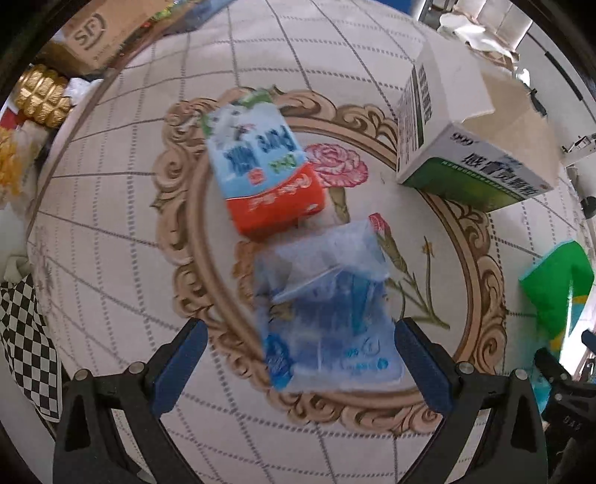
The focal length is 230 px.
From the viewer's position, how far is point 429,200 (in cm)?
14.7

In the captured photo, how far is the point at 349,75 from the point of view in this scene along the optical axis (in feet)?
0.480

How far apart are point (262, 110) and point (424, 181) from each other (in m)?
0.120

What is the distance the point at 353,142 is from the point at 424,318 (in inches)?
5.46

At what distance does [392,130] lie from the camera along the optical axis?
14.8cm

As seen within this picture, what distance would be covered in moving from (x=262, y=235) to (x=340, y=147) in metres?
0.084

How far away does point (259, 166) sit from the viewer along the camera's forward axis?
0.126 m

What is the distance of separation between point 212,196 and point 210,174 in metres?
0.017

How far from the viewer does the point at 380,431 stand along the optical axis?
5.04 inches

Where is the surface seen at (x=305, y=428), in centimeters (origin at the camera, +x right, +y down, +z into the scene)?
(0.3, 12.9, 13.0)

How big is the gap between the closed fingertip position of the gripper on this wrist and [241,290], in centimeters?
4.1

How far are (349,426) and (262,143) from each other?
0.674 feet

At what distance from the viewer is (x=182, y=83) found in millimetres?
155

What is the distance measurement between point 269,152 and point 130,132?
168mm

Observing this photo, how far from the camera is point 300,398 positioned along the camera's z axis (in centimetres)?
13.3

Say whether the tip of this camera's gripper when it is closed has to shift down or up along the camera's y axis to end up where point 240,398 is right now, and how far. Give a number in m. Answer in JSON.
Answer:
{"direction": "down", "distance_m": 0.070}

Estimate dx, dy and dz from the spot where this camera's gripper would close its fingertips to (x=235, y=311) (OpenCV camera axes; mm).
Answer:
(-42, 3, 9)

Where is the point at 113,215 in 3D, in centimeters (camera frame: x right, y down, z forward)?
(-16.9, -3.4, 15.0)

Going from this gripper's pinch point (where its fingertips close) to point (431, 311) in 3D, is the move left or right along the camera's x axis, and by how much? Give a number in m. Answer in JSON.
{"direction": "right", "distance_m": 0.096}

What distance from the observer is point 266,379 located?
0.136m

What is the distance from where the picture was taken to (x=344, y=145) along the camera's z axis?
151 mm

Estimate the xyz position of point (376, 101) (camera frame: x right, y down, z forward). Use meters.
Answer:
(0.061, -0.123, 0.146)
